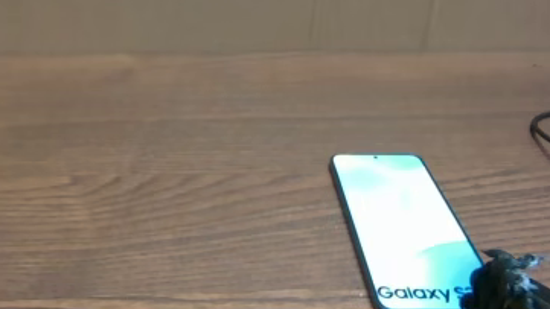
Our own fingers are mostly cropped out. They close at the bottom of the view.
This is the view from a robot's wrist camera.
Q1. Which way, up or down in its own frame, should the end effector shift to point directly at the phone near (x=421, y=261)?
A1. down

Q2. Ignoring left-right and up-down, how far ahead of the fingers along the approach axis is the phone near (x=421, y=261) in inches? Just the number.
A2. 6.7

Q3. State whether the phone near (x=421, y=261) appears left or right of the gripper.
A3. right

